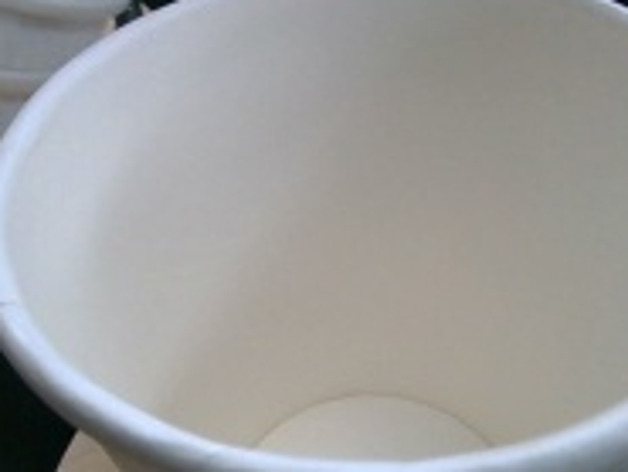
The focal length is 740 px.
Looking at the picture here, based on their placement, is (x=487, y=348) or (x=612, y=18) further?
(x=487, y=348)

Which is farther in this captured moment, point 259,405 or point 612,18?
point 259,405

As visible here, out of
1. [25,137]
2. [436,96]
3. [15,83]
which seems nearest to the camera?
[25,137]

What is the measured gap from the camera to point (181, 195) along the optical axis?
103 mm

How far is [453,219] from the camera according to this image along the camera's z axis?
4.46 inches

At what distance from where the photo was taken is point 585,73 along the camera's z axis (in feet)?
0.30

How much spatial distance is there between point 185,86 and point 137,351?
37 mm

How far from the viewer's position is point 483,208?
0.11 m

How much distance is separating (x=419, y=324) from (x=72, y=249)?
60mm

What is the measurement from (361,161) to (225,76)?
25 millimetres

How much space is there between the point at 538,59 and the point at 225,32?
41 mm

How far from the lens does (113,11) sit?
0.14 m

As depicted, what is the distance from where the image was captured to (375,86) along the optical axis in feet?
0.35

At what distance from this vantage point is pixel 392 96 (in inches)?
4.18

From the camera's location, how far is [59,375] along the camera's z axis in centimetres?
6.1

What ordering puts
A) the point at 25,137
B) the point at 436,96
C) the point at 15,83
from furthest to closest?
the point at 15,83 > the point at 436,96 > the point at 25,137

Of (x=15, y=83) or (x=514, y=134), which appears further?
(x=15, y=83)

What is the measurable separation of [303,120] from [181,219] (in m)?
0.02

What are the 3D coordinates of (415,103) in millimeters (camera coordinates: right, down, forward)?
(14, -19, 106)

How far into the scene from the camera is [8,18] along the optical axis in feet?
0.39

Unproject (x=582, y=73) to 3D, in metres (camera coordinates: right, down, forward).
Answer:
(0.033, -0.020, 0.093)

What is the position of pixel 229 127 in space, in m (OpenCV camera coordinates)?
(-0.012, -0.015, 0.103)

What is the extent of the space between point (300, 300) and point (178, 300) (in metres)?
0.03
